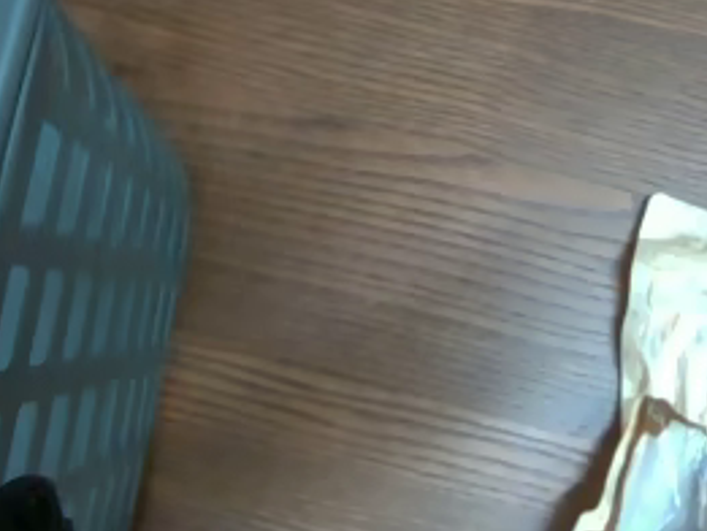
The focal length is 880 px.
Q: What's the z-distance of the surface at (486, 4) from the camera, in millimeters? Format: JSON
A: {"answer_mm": 441}
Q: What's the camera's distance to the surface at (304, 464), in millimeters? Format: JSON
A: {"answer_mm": 435}
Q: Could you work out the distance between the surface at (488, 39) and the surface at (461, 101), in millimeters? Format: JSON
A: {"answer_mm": 36}
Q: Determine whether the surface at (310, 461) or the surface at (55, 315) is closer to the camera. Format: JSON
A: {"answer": "surface at (55, 315)"}
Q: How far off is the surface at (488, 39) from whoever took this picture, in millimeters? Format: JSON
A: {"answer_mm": 440}
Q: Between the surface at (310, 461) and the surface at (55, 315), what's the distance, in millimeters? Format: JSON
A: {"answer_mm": 194}
